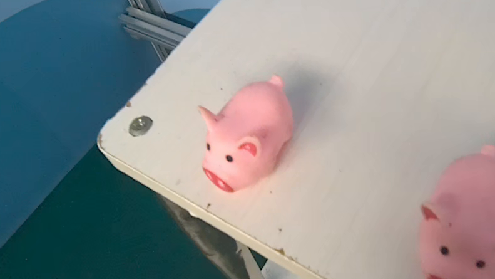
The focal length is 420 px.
What's the range from the camera to the pig @ (248, 136)? Round it.
Answer: roughly 7 inches
Verify: width of the pig @ (248, 136) > 3 inches?
Answer: no
